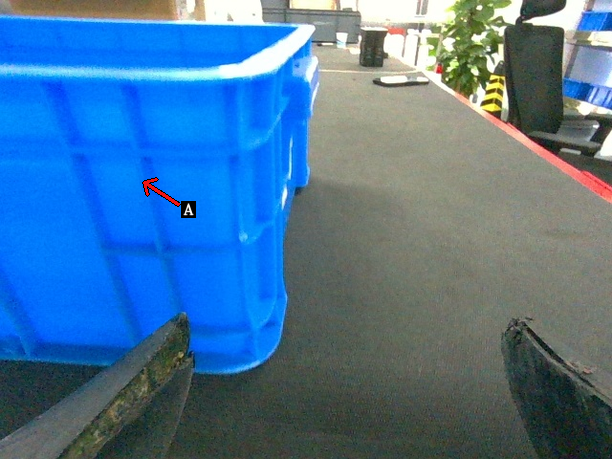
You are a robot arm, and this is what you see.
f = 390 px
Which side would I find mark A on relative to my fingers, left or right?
left
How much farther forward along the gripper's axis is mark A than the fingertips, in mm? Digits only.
70
